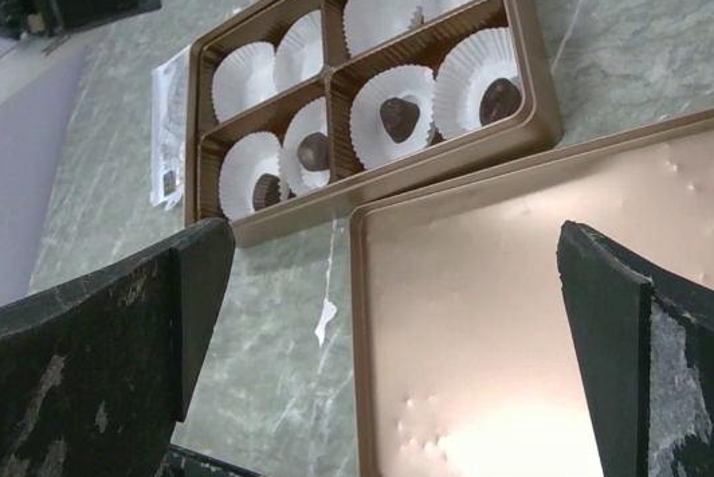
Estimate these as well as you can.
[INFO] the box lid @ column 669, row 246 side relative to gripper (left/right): Right.
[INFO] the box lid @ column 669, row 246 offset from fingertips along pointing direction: 0.096 m.
